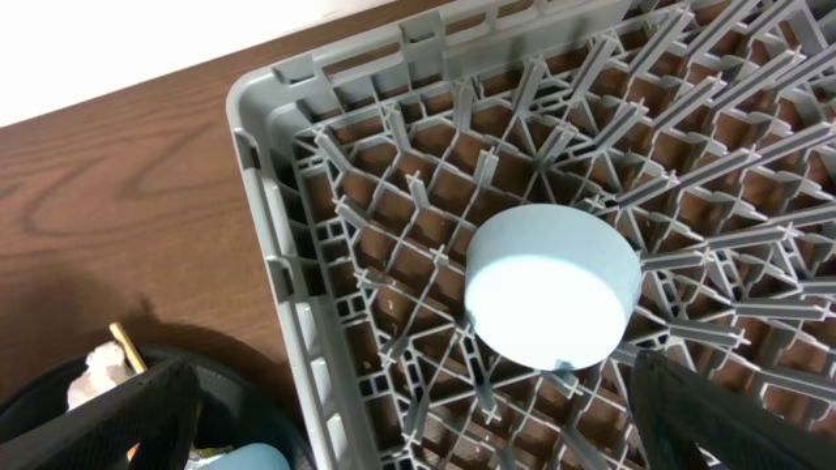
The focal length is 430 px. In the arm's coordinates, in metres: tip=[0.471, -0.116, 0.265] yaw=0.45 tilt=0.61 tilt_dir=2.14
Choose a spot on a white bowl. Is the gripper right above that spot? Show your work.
White bowl: at (553, 285)
Going straight down, the gripper lands at: (441, 332)
Gap right in the image ≈ 0.068 m
Gap up in the image ≈ 0.032 m
Image right, in the arm's axes = (cos(yaw), sin(yaw)) = (cos(0.45), sin(0.45)) = (0.900, 0.435)
Image up, in the arm's axes = (-sin(yaw), cos(yaw)) = (-0.435, 0.900)
Move = gap right * image right + gap up * image up = 0.068 * (0.900, 0.435) + 0.032 * (-0.435, 0.900) = (0.047, 0.058) m
New position = tip + move = (0.471, -0.116) + (0.047, 0.058) = (0.518, -0.058) m
Distance to move = sqrt(0.047^2 + 0.058^2) = 0.075 m
Lined up (within 0.02 m)? 0.075 >= 0.02, so no
